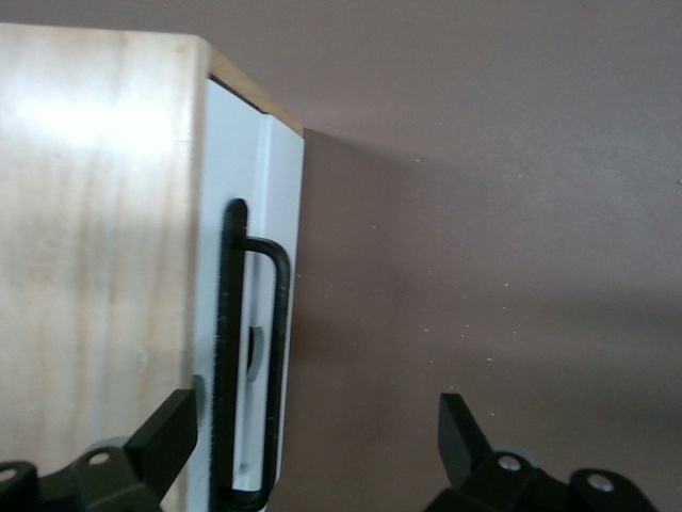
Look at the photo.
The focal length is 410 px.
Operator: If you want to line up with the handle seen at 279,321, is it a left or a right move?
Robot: left
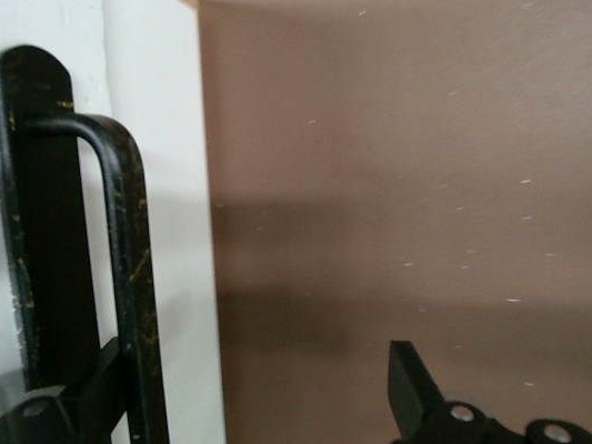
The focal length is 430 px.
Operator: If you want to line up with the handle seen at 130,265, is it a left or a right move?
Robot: left
